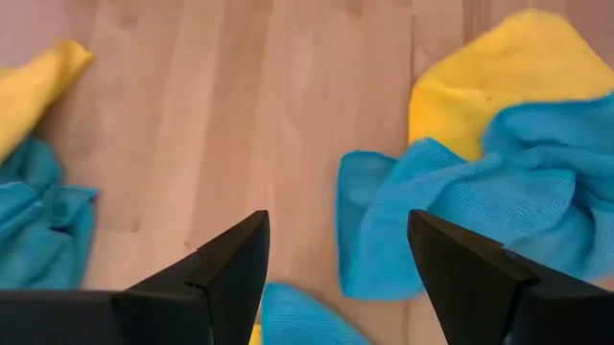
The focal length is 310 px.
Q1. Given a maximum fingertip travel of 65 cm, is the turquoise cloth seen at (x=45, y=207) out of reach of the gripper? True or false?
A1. false

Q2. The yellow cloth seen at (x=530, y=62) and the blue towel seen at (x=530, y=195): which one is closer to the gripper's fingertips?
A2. the blue towel

